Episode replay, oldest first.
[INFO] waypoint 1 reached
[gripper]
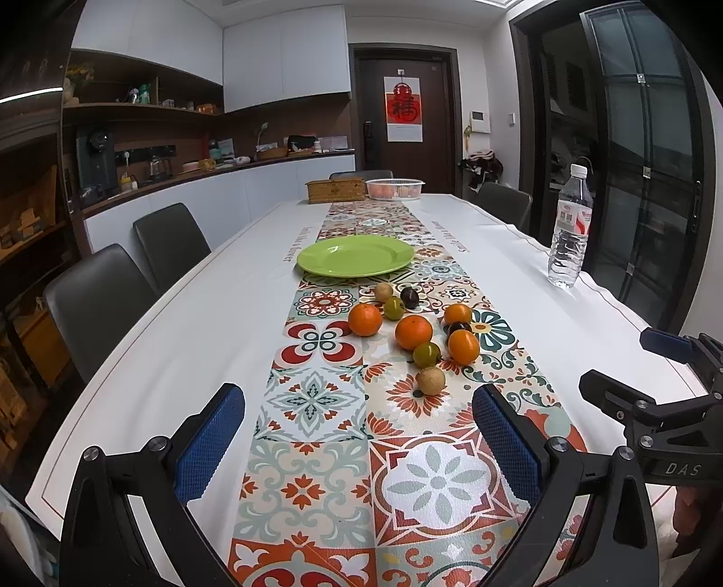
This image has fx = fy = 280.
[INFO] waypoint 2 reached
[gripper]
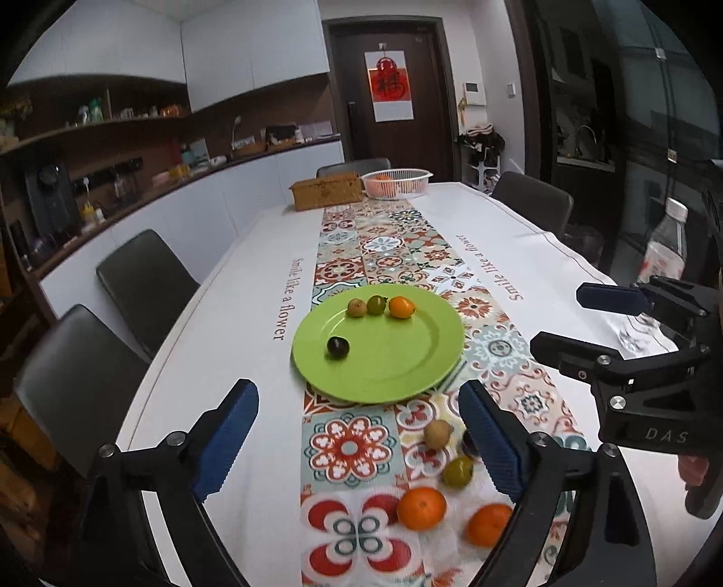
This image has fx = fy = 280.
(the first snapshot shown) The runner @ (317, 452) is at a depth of 8 in.
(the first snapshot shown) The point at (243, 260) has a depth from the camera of 24 in.
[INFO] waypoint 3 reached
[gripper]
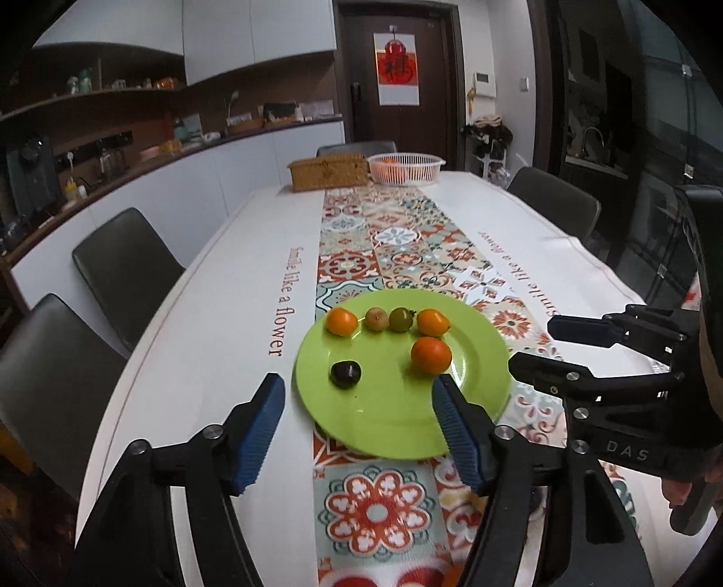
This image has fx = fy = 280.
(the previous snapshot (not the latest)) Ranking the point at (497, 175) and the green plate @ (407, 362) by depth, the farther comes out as the point at (497, 175).
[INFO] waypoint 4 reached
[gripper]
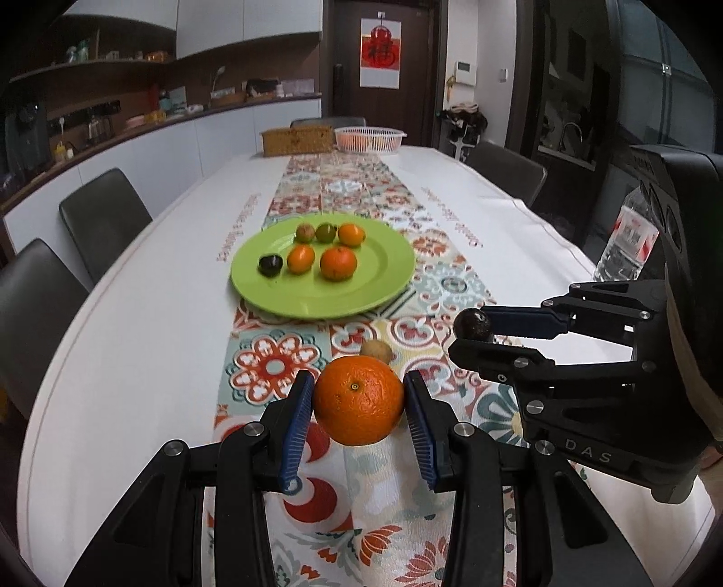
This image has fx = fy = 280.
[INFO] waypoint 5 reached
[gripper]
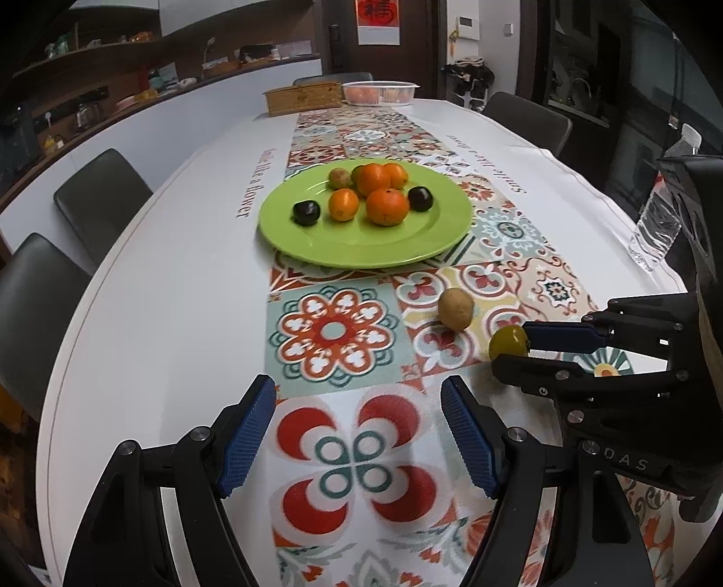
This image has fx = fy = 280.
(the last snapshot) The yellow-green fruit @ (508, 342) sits 6 in from the camera.
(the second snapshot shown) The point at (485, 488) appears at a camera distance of 7 in.
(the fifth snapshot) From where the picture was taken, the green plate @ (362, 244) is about 10 in away.
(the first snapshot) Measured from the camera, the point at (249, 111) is 68 in away.
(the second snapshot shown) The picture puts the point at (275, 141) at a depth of 67 in.
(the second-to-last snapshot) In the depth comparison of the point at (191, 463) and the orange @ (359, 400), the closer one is the point at (191, 463).
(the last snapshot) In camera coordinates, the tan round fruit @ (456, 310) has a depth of 7 in.
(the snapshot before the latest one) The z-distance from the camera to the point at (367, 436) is 4 in.
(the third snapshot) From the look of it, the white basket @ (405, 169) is 31 in from the camera.
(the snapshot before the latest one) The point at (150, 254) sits 15 in from the camera.
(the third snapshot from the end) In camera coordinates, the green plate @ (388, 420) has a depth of 9 in.
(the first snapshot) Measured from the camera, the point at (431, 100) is 79 in away.
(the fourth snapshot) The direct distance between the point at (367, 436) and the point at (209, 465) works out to 2 in.
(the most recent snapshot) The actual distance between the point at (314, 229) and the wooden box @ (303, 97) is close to 30 in.
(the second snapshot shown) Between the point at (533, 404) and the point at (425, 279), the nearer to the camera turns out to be the point at (533, 404).
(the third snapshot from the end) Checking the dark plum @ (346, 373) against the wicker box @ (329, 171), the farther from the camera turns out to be the wicker box.
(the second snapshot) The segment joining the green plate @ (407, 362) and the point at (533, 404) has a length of 6 in.
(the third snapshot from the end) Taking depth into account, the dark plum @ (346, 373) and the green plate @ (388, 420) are 2 in apart.
